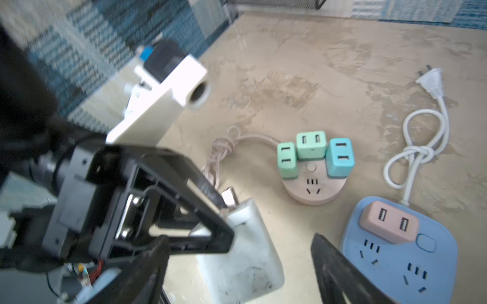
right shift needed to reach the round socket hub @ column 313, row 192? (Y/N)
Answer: Y
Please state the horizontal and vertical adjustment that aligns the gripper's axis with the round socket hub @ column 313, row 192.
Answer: Right: 11 centimetres, then down: 8 centimetres
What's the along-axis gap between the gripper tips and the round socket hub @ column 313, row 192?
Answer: Approx. 14 centimetres
